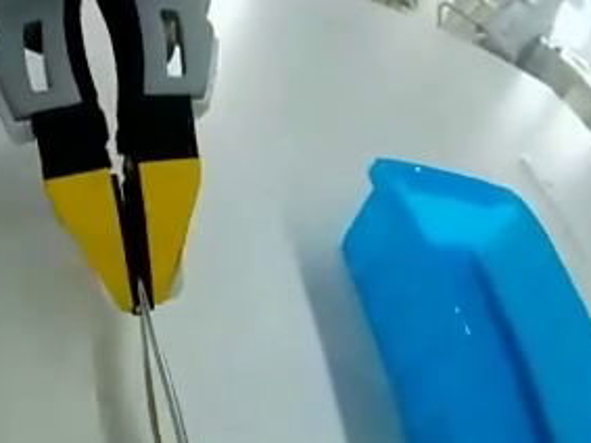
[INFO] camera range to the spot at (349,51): 47cm
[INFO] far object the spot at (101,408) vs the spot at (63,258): the spot at (63,258)
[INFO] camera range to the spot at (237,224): 22cm
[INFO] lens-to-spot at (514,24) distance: 270cm
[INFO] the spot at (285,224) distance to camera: 23cm
